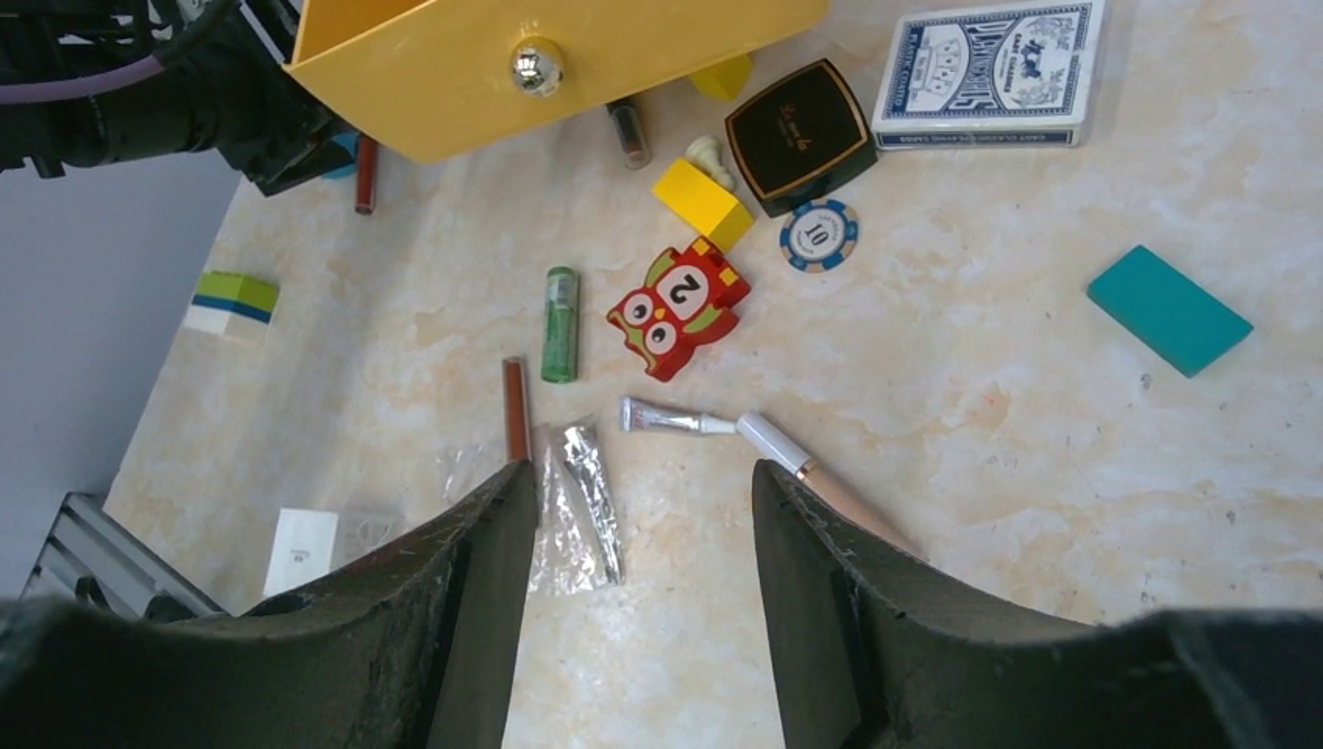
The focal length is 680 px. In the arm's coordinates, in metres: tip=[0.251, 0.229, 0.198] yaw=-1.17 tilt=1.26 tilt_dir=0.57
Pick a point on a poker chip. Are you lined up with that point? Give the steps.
Poker chip: at (819, 233)
Where the gripper would land if lowered vertically: (841, 549)
Offset right in the picture ≈ 0.005 m, ignoring height (the point only appears left of the landing spot because of the viewpoint)
Offset up in the picture ≈ 0.155 m
Picture right, in the arm's axes = (cos(yaw), sin(yaw)) = (cos(-1.17), sin(-1.17)) = (0.390, -0.921)
Picture up, in the arm's axes = (-sin(yaw), cos(yaw)) = (0.921, 0.390)
Move = offset right × picture right + offset up × picture up = 0.005 × (0.390, -0.921) + 0.155 × (0.921, 0.390) = (0.145, 0.056) m
New position = tip + move = (0.251, 0.229) + (0.145, 0.056) = (0.396, 0.285) m
Distance to move = √(0.145² + 0.056²) = 0.155 m
Lined up (within 0.02 m)? 0.155 ≥ 0.02, so no
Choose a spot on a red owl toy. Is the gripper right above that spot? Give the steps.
Red owl toy: at (673, 315)
Where the gripper would land if lowered vertically: (841, 549)
Offset right in the picture ≈ -0.072 m
Offset up in the picture ≈ 0.121 m
Picture right, in the arm's axes = (cos(yaw), sin(yaw)) = (cos(-1.17), sin(-1.17)) = (0.390, -0.921)
Picture up, in the arm's axes = (-sin(yaw), cos(yaw)) = (0.921, 0.390)
Move = offset right × picture right + offset up × picture up = -0.072 × (0.390, -0.921) + 0.121 × (0.921, 0.390) = (0.083, 0.114) m
New position = tip + move = (0.251, 0.229) + (0.083, 0.114) = (0.334, 0.343) m
Distance to move = √(0.083² + 0.114²) = 0.141 m
Lined up (within 0.02 m)? 0.141 ≥ 0.02, so no
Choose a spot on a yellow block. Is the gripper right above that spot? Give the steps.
Yellow block: at (701, 202)
Where the gripper would land if lowered vertically: (841, 549)
Offset right in the picture ≈ -0.050 m
Offset up in the picture ≈ 0.177 m
Picture right, in the arm's axes = (cos(yaw), sin(yaw)) = (cos(-1.17), sin(-1.17)) = (0.390, -0.921)
Picture up, in the arm's axes = (-sin(yaw), cos(yaw)) = (0.921, 0.390)
Move = offset right × picture right + offset up × picture up = -0.050 × (0.390, -0.921) + 0.177 × (0.921, 0.390) = (0.144, 0.115) m
New position = tip + move = (0.251, 0.229) + (0.144, 0.115) = (0.395, 0.344) m
Distance to move = √(0.144² + 0.115²) = 0.184 m
Lined up (within 0.02 m)? 0.184 ≥ 0.02, so no
